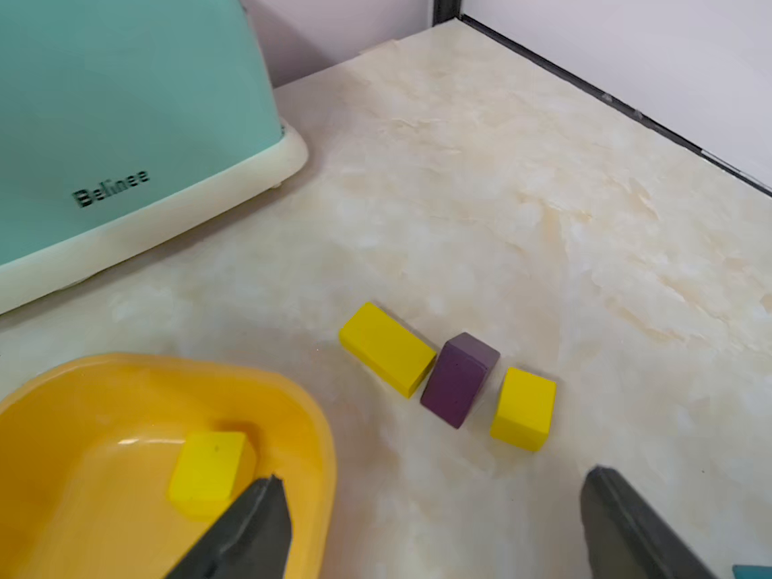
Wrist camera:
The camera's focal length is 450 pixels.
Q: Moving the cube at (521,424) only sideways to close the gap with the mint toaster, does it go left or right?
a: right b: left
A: b
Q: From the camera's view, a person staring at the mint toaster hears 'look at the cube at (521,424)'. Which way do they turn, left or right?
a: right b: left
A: a
